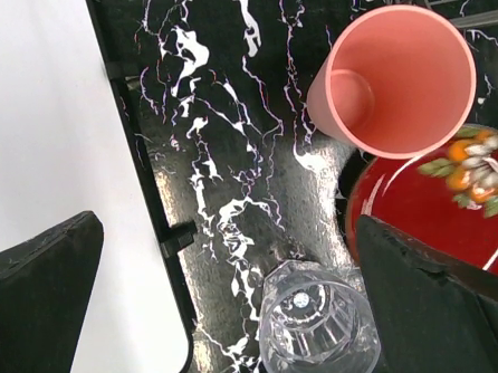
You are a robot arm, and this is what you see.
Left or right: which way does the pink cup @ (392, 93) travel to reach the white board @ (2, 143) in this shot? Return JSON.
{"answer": "left"}
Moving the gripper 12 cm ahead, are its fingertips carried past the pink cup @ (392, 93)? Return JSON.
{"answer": false}
